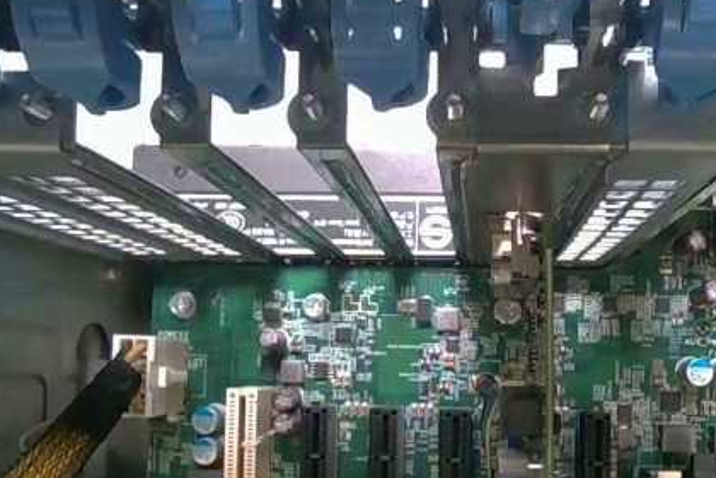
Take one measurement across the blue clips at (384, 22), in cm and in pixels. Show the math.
True size: about 1.2 cm
Opposite edges: (331, 27), (423, 19)
Apparent size = sqrt((423 - 331)^2 + (27 - 19)^2) = 92 px
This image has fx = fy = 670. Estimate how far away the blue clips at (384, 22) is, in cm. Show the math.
Depth = focal length * true size / apparent size = 670 * 1.2 / 92 = 8.7 cm
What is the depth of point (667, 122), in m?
0.094
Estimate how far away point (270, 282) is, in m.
0.208
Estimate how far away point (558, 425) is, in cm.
20.0
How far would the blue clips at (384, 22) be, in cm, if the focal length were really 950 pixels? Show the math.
Depth = focal length * true size / apparent size = 950 * 1.2 / 92 = 12.4 cm
